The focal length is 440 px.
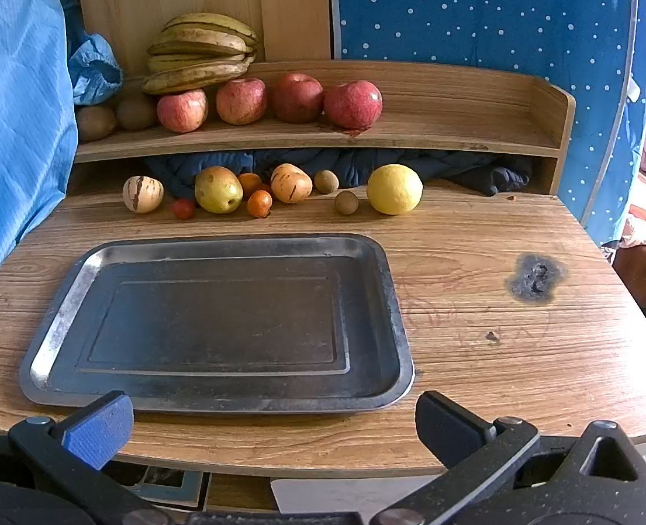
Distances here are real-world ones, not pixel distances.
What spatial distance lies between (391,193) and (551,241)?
0.611 feet

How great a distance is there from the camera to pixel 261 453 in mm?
248

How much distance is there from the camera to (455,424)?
0.10m

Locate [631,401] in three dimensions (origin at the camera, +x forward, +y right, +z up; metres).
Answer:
(0.267, 0.245, -0.101)

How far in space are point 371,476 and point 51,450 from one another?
0.22 meters

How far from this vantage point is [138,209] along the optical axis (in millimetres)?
467

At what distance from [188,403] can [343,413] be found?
0.10m

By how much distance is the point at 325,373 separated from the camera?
0.977ft

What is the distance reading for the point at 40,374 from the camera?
28.2 centimetres

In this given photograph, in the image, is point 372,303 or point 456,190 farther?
point 456,190

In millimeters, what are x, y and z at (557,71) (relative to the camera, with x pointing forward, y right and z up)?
(506, 332, 268)

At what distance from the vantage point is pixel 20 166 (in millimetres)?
426

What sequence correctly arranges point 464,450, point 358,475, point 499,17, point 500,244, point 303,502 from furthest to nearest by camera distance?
1. point 499,17
2. point 500,244
3. point 303,502
4. point 358,475
5. point 464,450

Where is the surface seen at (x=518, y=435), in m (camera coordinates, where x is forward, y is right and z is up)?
(0.082, 0.043, -0.036)

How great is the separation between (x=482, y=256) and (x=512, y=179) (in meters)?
0.16

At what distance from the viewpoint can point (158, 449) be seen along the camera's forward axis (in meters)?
0.25

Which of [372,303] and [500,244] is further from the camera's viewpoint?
[500,244]

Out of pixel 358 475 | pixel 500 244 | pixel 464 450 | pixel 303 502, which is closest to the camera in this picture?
pixel 464 450

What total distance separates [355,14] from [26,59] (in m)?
0.43

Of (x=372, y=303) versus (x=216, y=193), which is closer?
(x=372, y=303)

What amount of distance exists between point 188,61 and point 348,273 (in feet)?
1.09

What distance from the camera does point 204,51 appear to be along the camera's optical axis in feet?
1.57

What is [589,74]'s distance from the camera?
487 mm
